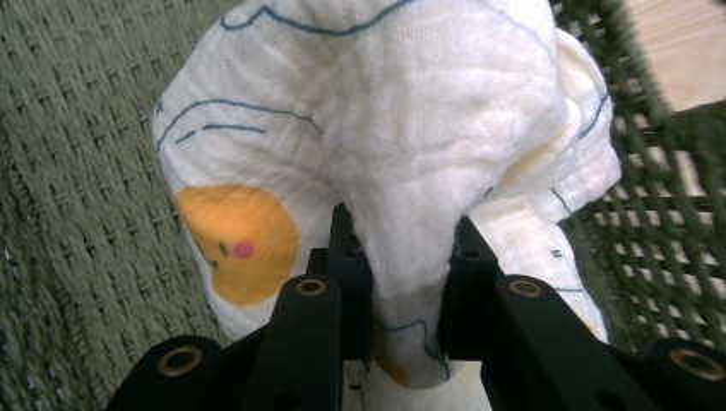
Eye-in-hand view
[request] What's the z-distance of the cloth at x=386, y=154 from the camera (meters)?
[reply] 0.077 meters
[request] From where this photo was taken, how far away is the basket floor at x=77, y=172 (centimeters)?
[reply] 17.6 centimeters
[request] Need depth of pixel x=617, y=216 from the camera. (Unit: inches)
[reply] 7.0 inches
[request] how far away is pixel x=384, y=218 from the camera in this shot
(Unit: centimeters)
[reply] 7.9 centimeters
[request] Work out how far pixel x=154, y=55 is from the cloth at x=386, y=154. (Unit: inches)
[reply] 6.4 inches
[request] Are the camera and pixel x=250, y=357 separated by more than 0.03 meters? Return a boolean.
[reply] true
